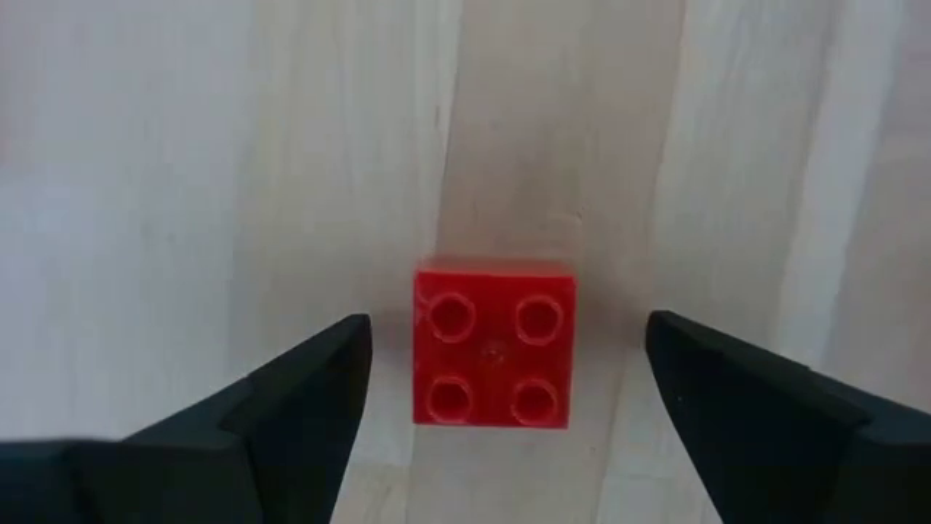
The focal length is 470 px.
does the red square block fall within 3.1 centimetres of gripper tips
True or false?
true
